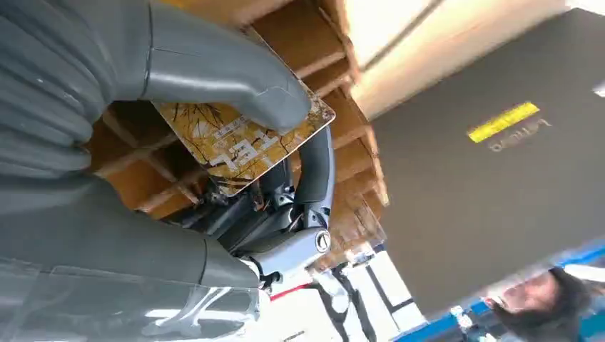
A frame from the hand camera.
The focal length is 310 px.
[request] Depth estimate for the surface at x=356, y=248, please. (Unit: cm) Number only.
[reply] 21.7
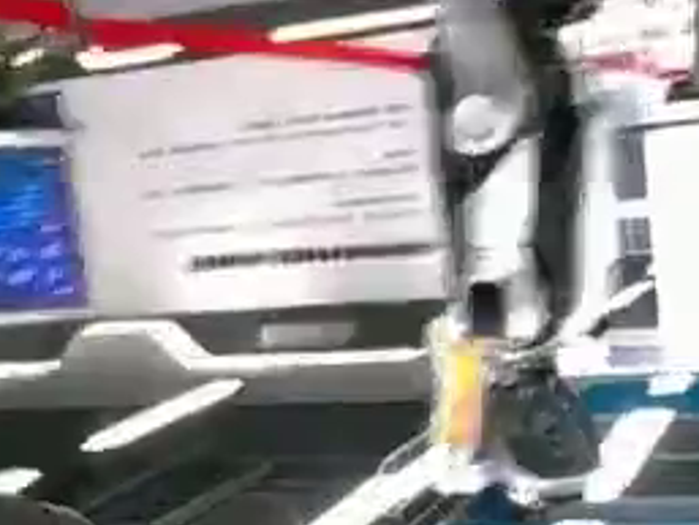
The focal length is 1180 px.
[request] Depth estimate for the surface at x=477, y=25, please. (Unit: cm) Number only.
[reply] 140.6
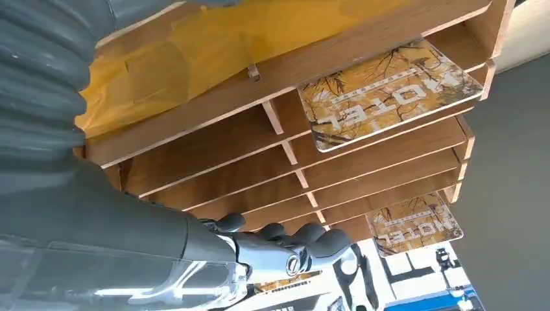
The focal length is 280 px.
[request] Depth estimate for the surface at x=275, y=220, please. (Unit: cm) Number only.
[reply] 19.7
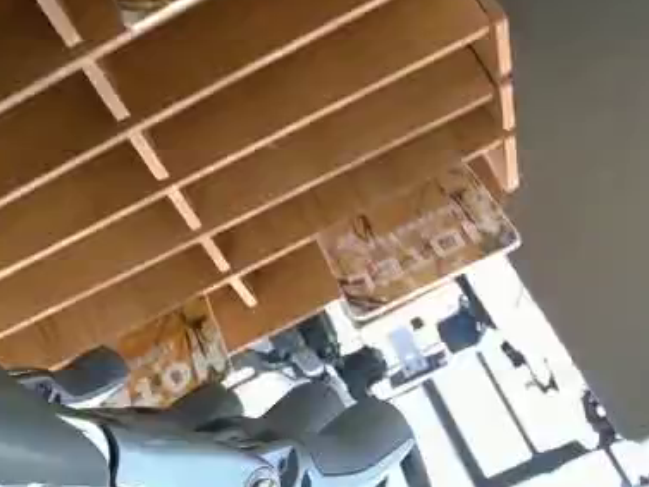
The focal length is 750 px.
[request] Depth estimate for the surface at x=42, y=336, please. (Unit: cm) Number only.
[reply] 24.5
